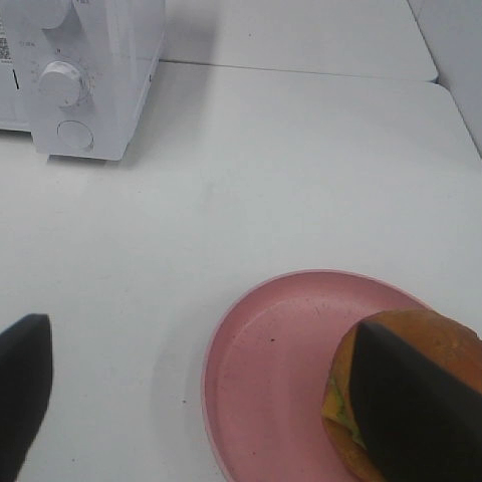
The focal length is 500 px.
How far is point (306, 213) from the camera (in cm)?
50.6
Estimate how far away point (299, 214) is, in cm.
50.5
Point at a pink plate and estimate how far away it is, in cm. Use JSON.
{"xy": [269, 355], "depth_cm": 38.7}
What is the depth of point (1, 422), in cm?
8.6
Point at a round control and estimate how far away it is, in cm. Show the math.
Pixel: (61, 84)
Endpoints: (50, 101), (74, 67)
Span in the image = sqrt((74 - 50)^2 + (101 - 67)^2) = 42 px
Actual span: about 3.9 cm
Depth = focal length * actual span / span in the image = 500 * 3.9 / 42 = 46.4 cm
